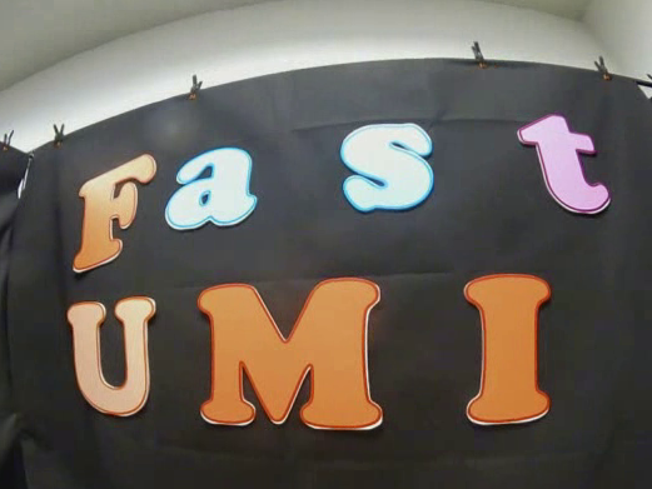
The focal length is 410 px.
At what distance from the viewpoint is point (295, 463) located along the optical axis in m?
0.64

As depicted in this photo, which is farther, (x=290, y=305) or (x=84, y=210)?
(x=84, y=210)

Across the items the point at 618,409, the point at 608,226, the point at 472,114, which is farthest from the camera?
the point at 472,114

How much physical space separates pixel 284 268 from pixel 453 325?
34.0 centimetres

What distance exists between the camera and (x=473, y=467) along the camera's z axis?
580 mm

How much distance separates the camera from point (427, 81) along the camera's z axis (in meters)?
0.89

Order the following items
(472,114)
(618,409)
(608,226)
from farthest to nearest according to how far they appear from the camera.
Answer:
(472,114) → (608,226) → (618,409)

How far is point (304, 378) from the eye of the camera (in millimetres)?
696

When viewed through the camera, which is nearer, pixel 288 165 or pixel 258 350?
pixel 258 350

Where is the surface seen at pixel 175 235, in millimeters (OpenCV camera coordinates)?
(-327, -32, 845)

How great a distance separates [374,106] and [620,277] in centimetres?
66.4

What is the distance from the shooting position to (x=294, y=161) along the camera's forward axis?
857 mm

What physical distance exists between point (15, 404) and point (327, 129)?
1.12 m

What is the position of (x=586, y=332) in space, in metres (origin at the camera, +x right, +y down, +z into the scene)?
(0.492, 0.158, 0.628)

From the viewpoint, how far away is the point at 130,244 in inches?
33.89

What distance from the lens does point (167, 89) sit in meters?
1.05

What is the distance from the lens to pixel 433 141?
2.694 feet

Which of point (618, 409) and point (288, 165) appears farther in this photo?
point (288, 165)

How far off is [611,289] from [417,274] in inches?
15.76

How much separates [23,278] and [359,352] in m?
0.91

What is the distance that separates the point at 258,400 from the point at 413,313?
34.6 centimetres

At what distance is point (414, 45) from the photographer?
3.287 feet

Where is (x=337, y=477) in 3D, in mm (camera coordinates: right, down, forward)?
(23, 476, 618)
